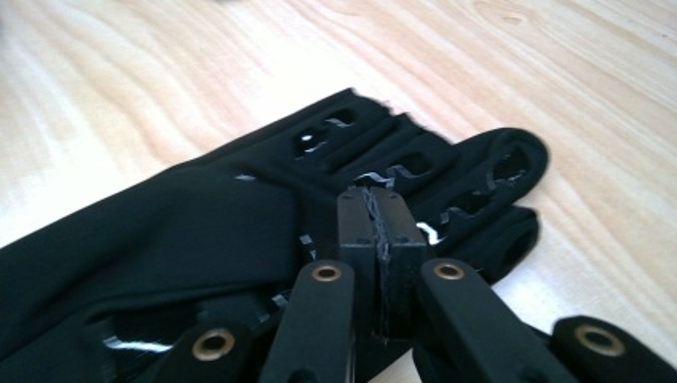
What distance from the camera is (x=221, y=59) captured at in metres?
0.177

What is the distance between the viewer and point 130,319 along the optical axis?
9.2 centimetres

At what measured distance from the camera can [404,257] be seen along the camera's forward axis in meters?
0.073

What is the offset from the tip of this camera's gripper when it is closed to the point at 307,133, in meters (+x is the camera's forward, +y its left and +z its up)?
(0.031, 0.021, 0.030)

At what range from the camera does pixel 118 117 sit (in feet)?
0.521

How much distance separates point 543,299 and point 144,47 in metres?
0.217

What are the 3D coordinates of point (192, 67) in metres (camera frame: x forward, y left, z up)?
(0.175, 0.073, 0.062)

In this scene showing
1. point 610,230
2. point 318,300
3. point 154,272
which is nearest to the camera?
point 318,300

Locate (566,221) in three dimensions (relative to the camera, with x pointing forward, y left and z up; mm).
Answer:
(135, -89, -12)

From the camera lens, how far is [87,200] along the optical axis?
138 mm

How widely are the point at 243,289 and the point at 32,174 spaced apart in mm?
116

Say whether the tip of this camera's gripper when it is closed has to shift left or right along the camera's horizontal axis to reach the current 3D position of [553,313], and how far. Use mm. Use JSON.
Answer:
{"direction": "right", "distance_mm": 65}

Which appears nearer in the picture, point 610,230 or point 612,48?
point 610,230

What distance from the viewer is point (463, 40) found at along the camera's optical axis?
0.604ft

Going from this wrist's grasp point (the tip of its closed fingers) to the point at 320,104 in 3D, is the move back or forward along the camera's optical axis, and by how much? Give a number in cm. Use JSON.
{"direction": "forward", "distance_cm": 4.9}

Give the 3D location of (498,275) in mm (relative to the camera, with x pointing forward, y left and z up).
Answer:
(108, -50, -26)

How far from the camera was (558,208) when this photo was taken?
138 millimetres

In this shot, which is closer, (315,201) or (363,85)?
(315,201)

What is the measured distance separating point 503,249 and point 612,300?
0.168 feet

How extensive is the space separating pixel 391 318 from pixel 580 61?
17.8cm

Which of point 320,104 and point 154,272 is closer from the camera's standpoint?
point 154,272

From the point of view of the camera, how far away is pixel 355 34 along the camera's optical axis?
0.187 m

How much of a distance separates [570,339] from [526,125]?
12.7 cm

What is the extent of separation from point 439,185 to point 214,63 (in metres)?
0.129

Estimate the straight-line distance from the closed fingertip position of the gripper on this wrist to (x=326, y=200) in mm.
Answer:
14

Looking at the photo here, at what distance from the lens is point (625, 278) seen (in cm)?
12.4

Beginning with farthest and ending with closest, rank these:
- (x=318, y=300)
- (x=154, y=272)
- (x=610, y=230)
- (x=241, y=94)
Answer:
(x=241, y=94), (x=610, y=230), (x=154, y=272), (x=318, y=300)
